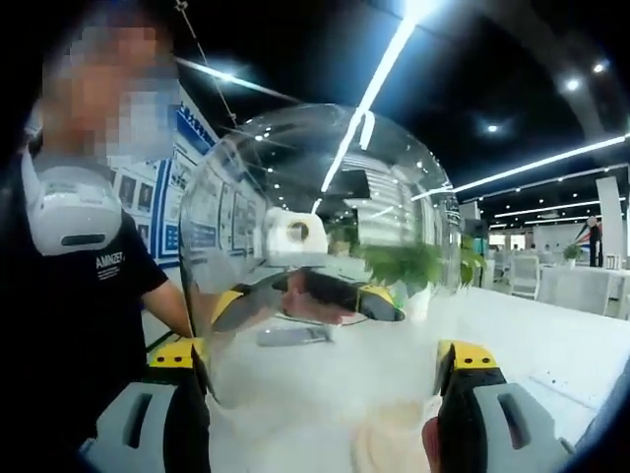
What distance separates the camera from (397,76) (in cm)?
170.7

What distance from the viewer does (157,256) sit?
143.6 centimetres

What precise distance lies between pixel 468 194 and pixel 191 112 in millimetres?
5548

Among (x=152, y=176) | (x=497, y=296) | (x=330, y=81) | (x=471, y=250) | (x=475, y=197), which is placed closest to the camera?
(x=471, y=250)

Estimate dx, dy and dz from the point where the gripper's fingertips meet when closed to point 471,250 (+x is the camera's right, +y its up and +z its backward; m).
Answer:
(0.400, 0.033, -0.345)

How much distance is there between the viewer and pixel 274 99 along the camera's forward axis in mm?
2268

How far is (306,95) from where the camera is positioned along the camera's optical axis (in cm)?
218.2

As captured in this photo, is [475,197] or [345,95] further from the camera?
[475,197]

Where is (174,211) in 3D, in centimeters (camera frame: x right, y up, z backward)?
(-151.6, 32.0, -171.4)

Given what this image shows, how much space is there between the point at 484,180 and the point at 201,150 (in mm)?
5123

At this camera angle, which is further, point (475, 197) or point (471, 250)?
point (475, 197)

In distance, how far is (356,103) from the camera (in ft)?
7.403

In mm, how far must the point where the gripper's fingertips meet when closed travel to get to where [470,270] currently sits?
515

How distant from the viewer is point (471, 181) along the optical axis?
138.49 inches

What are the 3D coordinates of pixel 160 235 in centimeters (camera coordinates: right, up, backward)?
(-150.0, 7.1, -149.4)

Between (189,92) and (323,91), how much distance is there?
1.618 meters

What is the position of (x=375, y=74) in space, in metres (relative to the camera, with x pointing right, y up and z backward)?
(0.512, 1.649, -1.496)

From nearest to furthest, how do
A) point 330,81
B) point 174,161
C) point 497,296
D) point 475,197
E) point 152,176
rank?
point 497,296 < point 152,176 < point 174,161 < point 330,81 < point 475,197

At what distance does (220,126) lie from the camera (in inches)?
100.54

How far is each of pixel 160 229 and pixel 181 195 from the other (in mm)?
508

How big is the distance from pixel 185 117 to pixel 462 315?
274.4cm

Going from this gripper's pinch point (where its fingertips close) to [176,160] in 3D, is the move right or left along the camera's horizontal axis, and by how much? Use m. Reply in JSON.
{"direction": "left", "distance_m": 1.515}

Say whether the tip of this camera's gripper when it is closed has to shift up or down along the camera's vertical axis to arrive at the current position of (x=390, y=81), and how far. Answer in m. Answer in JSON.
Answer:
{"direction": "up", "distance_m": 1.962}

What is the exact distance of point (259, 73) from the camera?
176.9 centimetres

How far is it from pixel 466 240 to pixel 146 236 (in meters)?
2.035

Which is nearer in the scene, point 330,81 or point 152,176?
point 152,176

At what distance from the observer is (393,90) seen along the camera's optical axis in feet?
6.417
